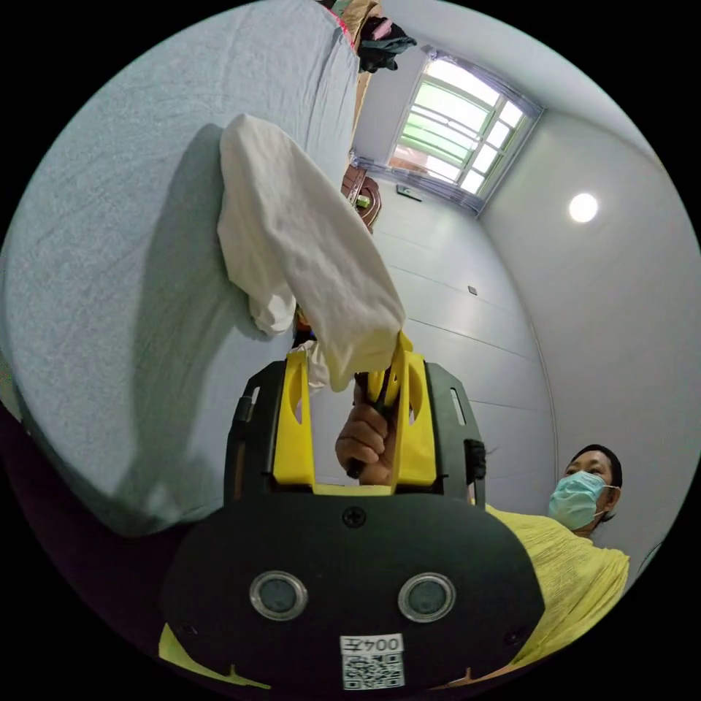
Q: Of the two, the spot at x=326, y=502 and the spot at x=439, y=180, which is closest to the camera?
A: The spot at x=326, y=502
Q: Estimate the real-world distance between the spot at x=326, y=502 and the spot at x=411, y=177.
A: 4.70 m
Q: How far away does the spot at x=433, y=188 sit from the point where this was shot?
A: 3.13 m
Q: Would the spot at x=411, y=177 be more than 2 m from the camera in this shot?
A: Yes
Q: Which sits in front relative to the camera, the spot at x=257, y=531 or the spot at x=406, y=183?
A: The spot at x=257, y=531
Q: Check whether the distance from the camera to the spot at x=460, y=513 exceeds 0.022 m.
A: Yes
